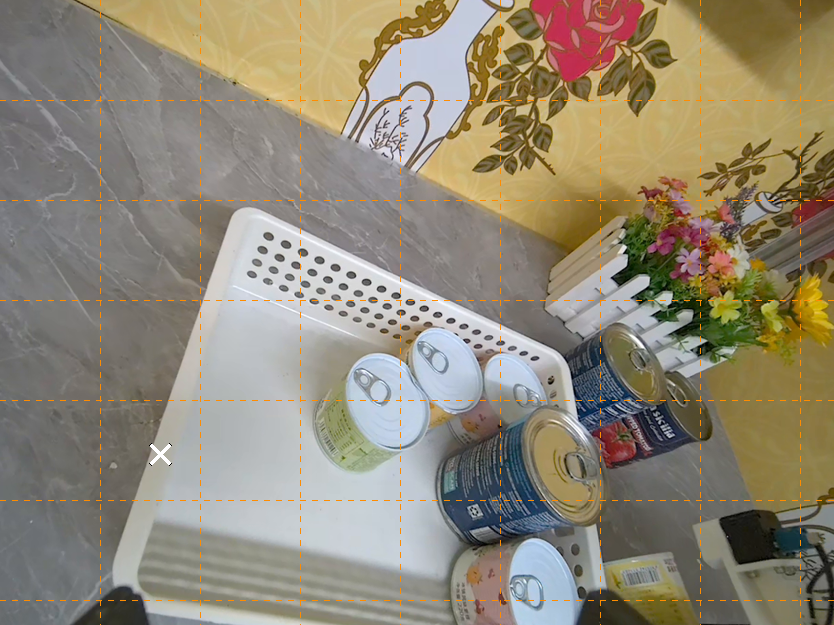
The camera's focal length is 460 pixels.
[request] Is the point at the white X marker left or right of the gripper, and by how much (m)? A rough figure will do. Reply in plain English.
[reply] Compared with the fingertips, the point at the white X marker sits off to the side by 0.10 m to the left.
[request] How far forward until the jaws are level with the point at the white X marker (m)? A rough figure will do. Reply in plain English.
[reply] The approach depth from the fingertips to the point at the white X marker is about 0.13 m.
